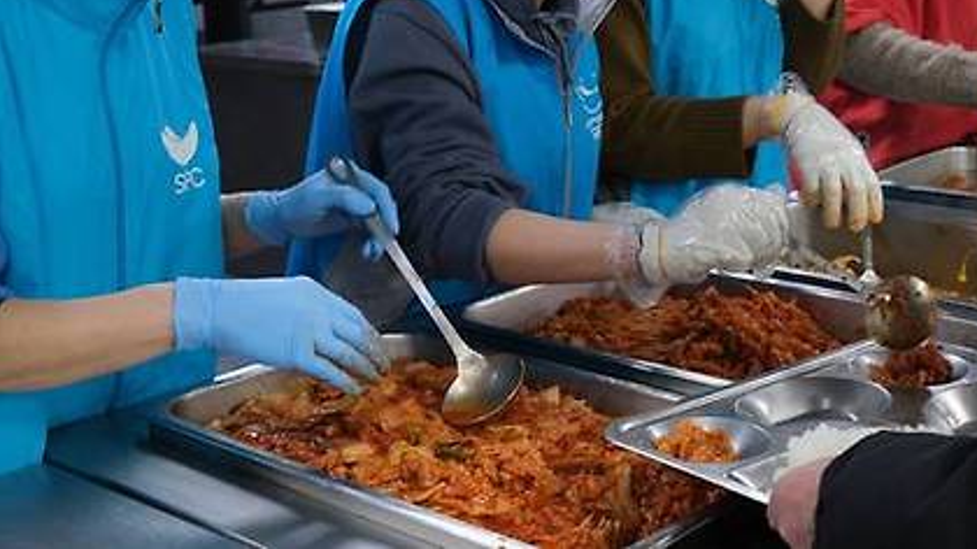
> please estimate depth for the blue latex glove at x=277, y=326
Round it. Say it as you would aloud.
one hundred seventy-nine centimetres
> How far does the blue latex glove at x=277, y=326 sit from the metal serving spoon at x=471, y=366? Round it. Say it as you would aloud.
twenty-one centimetres
